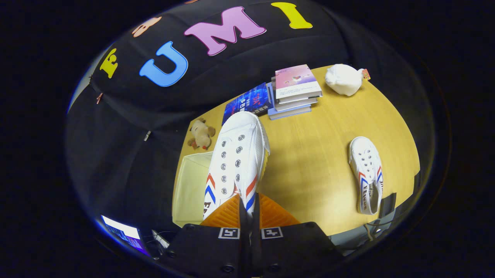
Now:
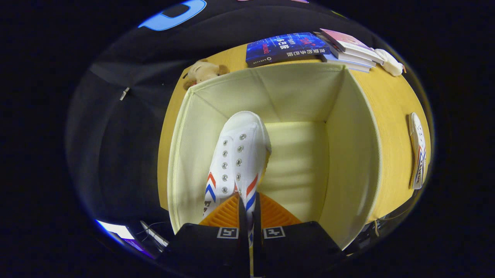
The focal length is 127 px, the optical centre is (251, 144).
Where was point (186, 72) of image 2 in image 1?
[190, 126]
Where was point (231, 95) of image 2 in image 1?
[198, 159]
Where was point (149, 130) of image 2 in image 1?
[168, 165]
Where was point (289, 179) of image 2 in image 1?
hidden
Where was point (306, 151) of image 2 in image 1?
hidden
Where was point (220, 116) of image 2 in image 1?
[199, 166]
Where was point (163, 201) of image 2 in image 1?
[174, 213]
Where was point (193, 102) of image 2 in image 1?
[184, 162]
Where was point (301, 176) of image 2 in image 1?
hidden
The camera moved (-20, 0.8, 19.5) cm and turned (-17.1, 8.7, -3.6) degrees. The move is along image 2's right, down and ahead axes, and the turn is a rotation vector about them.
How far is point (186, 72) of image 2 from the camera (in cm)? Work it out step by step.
Match in image 1: (190, 126)
Lens distortion: too large to triangulate
Depth ≈ 54.7 cm
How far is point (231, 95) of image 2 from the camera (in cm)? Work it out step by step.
Match in image 1: (198, 159)
Lens distortion: too large to triangulate
Depth ≈ 15.6 cm
